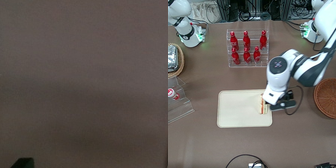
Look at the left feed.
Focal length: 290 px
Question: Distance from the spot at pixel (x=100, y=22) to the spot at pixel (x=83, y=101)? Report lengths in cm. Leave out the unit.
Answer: 11.2

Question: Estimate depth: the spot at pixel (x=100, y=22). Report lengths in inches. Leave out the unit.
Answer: 15.8

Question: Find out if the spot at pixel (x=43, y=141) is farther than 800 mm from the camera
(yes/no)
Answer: no

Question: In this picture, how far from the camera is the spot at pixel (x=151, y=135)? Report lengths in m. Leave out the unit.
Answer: 0.387

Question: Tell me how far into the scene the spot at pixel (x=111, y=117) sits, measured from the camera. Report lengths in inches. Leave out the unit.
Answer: 15.8

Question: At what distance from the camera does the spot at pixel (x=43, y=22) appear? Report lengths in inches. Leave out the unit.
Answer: 16.8

